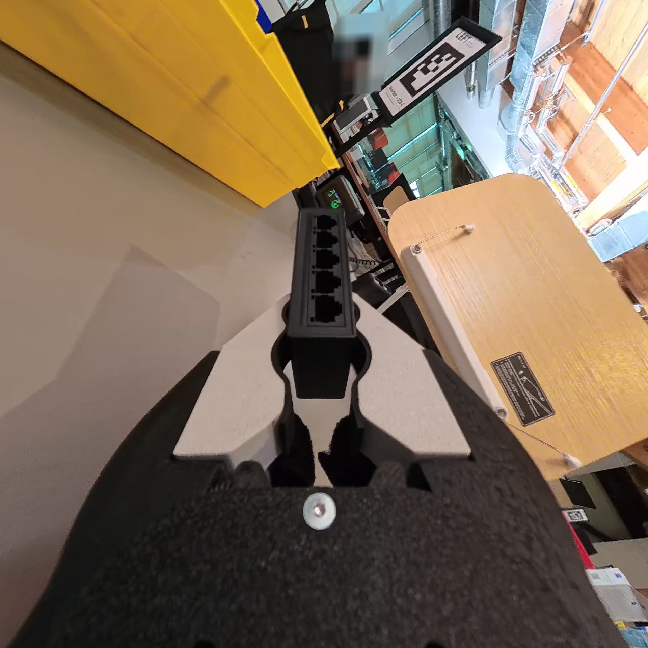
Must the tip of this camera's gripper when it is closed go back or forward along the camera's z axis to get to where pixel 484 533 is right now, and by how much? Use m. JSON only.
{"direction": "back", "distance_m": 0.106}

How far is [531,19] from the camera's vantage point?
282.2cm

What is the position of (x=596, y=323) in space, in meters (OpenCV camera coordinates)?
(0.315, -0.001, 0.313)

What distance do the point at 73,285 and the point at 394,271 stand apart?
8.170ft

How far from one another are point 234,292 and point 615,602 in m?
2.91

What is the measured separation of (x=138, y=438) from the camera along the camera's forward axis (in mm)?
66

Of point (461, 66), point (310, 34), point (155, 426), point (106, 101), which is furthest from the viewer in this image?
point (310, 34)

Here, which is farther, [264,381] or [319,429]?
[319,429]

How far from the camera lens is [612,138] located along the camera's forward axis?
3.02 meters

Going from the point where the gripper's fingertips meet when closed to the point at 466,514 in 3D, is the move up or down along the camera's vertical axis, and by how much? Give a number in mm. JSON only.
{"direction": "down", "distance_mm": 50}

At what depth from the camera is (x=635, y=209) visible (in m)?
2.50

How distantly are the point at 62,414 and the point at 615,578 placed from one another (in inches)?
114.44

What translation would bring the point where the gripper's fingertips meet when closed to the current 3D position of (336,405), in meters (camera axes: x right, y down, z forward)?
(0.014, 0.098, 0.124)

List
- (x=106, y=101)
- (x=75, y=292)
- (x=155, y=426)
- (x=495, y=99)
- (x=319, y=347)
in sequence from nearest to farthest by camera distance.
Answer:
(x=155, y=426)
(x=319, y=347)
(x=75, y=292)
(x=106, y=101)
(x=495, y=99)

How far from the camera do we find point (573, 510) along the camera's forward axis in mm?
3882

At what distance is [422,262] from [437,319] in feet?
0.21

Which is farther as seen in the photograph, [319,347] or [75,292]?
[75,292]

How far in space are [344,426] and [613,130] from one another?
187.04 inches

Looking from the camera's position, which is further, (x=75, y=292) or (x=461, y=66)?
(x=461, y=66)

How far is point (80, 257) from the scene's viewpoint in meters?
0.13

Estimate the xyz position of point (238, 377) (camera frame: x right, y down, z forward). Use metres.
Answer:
(-0.026, 0.016, 0.083)

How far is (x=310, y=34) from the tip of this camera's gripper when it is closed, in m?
1.92

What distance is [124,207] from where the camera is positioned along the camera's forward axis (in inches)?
6.40

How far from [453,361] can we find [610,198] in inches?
175.89

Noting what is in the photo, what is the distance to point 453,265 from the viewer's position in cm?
33.0

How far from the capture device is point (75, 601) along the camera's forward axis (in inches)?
1.68

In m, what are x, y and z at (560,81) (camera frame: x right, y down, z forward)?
(2.763, -2.830, 3.177)
